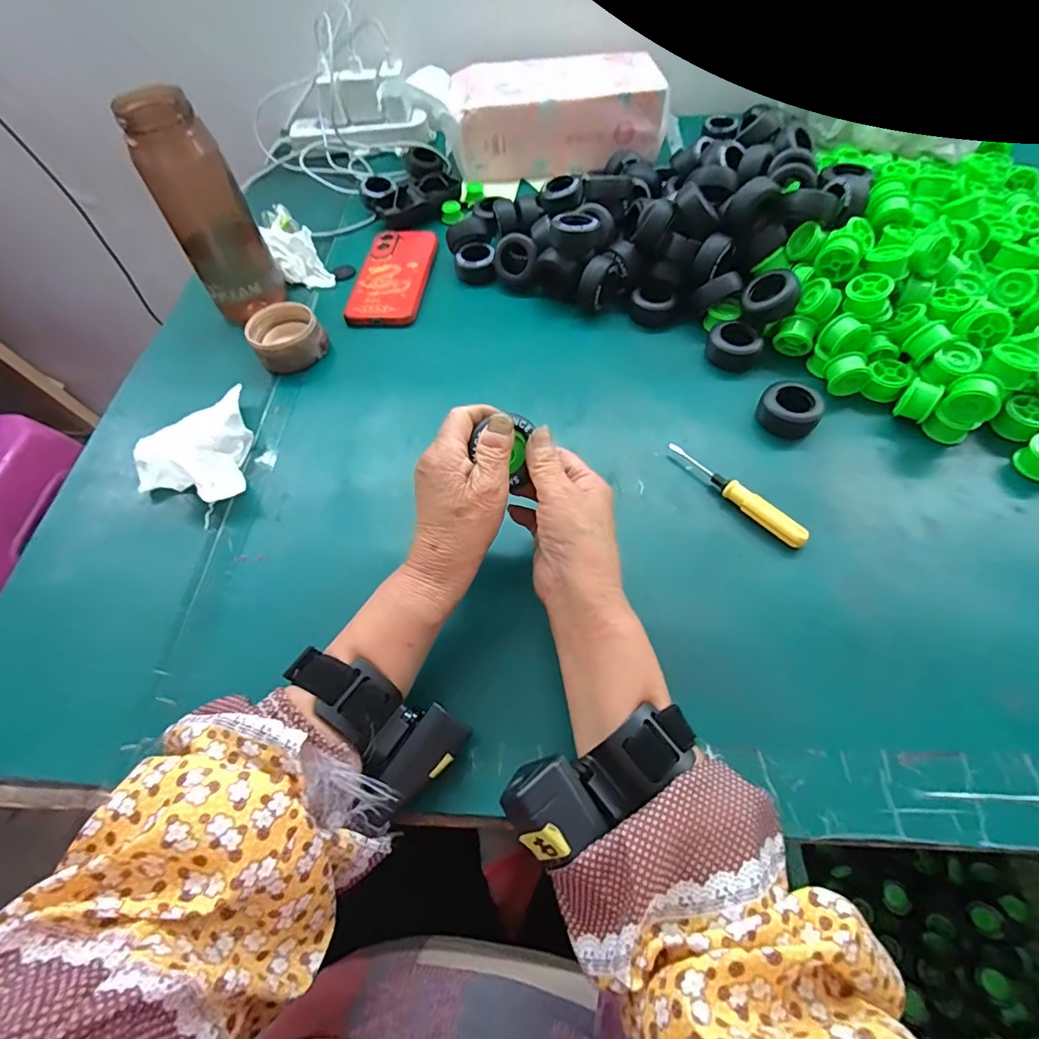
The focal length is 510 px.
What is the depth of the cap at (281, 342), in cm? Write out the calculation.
Edge pixels: (266, 306), (308, 368)
True span across the view ≈ 7.5 cm
Span in pixels = √((308 − 266)² + (368 − 306)²) = 75 px
Depth = focal length × true span ÷ span in pixels = 510 × 7.5 ÷ 75 = 51.0 cm
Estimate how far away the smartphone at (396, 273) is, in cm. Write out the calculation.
Edge pixels: (407, 230), (375, 327)
True span across the view ≈ 11.5 cm
Span in pixels = √((407 − 375)² + (327 − 230)²) = 102 px
Depth = focal length × true span ÷ span in pixels = 510 × 11.5 ÷ 102 = 57.5 cm
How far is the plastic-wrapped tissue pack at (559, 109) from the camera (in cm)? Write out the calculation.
Edge pixels: (459, 125), (668, 107)
True span across the view ≈ 28.2 cm
Span in pixels = √((668 − 459)² + (125 − 107)²) = 210 px
Depth = focal length × true span ÷ span in pixels = 510 × 28.2 ÷ 210 = 68.5 cm
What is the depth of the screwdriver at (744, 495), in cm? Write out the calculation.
Edge pixels: (668, 444), (805, 544)
True span across the view ≈ 13.3 cm
Span in pixels = √((805 − 668)² + (544 − 444)²) = 170 px
Depth = focal length × true span ÷ span in pixels = 510 × 13.3 ÷ 170 = 39.9 cm
